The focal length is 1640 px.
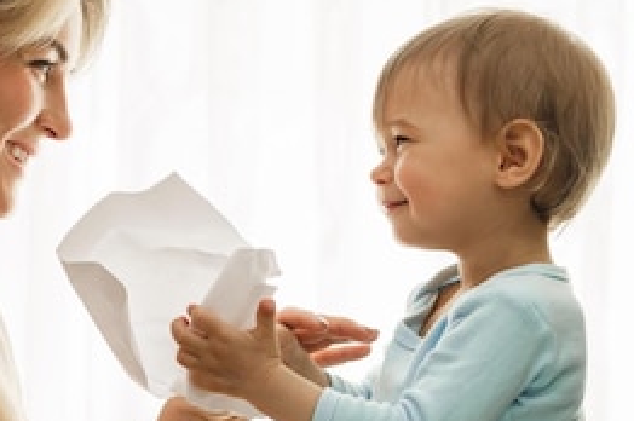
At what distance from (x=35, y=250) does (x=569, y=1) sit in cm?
81

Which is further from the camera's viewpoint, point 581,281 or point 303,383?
point 581,281

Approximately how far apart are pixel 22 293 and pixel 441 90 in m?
1.12

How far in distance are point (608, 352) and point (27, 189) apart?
83 centimetres

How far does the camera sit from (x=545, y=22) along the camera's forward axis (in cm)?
134

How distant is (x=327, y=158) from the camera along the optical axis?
2.26m

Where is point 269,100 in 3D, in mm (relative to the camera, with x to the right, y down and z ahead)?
(-66, -153, 2294)

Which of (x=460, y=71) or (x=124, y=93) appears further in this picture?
(x=124, y=93)

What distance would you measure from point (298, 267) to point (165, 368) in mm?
1007

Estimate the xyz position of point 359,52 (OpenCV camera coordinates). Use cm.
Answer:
(6, -22, 228)

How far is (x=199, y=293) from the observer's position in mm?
1259

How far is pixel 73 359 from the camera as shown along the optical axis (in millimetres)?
2261

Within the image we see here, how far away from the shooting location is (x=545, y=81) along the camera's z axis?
1.31 meters

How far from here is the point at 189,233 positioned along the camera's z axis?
128cm

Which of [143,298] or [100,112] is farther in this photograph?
[100,112]

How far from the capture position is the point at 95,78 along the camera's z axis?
230cm

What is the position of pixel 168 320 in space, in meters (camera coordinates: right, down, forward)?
(-0.12, 0.09, 1.26)

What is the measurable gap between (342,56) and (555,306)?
111 cm

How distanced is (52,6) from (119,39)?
97 centimetres

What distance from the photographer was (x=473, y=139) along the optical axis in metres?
1.30

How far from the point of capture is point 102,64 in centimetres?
231
